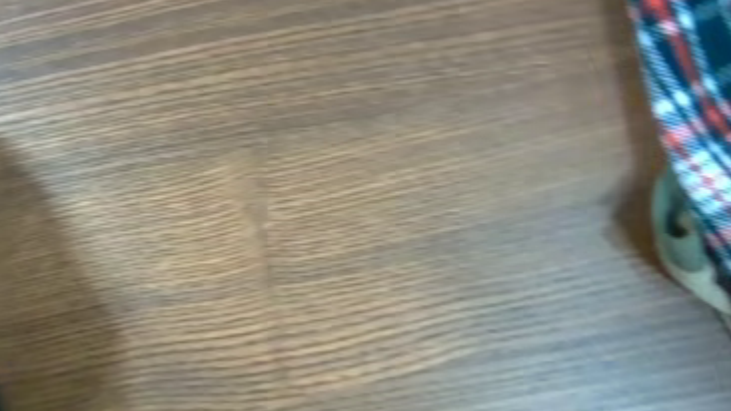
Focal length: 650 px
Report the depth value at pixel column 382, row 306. Approximately 0.258 m.
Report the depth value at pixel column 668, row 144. Approximately 0.261 m.
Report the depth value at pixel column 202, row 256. Approximately 0.248 m.
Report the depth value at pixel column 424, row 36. Approximately 0.262 m.
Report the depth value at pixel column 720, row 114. Approximately 0.263 m.
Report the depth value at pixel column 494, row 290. Approximately 0.265 m.
